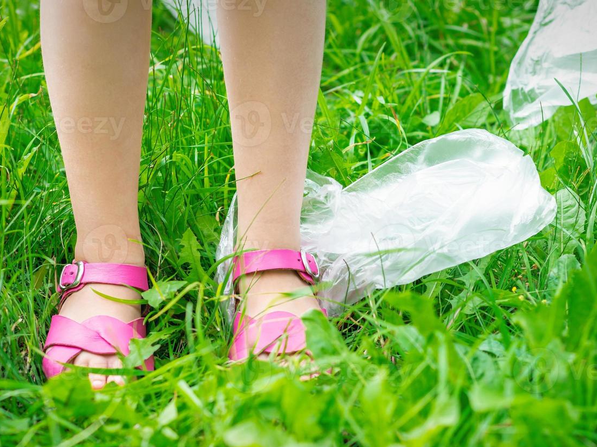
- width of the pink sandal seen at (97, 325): 8.6 cm
